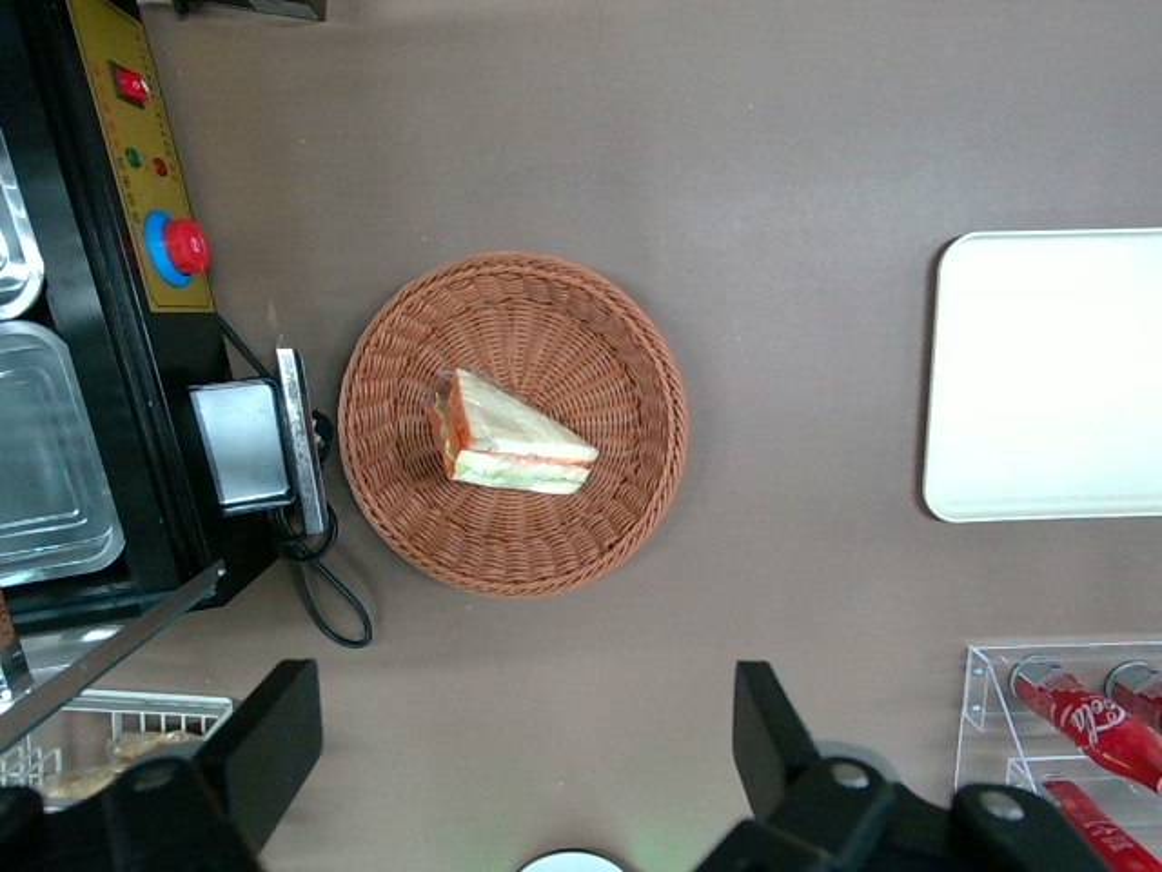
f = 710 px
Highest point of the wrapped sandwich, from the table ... 13 cm
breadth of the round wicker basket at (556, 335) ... 29 cm
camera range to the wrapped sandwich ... 52 cm
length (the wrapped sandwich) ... 14 cm
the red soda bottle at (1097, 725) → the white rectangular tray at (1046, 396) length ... 29 cm
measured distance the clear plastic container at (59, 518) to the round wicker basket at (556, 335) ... 42 cm
